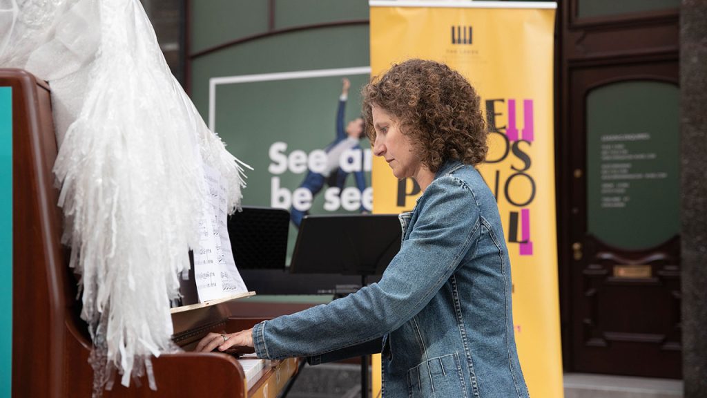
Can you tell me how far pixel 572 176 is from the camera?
5016 millimetres

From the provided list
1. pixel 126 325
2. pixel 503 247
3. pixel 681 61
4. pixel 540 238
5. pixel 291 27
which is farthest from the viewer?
pixel 291 27

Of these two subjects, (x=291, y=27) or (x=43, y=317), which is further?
(x=291, y=27)

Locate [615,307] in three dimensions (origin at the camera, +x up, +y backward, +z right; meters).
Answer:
(-0.81, -4.93, 1.97)

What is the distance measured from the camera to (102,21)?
1345mm

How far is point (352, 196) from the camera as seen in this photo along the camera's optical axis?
5.00 m

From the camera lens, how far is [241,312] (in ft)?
16.9

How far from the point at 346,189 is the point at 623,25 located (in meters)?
2.40

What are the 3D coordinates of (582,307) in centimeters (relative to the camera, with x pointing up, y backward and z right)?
(-82, -499, 174)

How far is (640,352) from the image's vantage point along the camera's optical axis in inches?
191

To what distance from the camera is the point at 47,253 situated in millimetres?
1252

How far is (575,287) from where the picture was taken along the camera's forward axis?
16.4 ft

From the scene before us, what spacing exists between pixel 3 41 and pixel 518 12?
250 cm

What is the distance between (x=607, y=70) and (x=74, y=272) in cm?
459

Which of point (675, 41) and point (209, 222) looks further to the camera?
point (675, 41)

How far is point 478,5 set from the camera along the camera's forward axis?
10.9 ft

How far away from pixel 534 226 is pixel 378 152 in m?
1.85

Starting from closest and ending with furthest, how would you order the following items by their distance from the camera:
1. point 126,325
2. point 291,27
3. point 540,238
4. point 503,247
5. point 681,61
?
point 126,325 → point 503,247 → point 540,238 → point 681,61 → point 291,27

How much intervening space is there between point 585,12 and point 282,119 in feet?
8.08

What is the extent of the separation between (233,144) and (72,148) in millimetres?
4066

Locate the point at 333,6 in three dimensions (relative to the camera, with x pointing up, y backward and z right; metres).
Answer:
(1.50, -5.14, -0.15)

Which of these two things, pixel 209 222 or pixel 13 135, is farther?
pixel 209 222

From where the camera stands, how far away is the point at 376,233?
2.78 meters
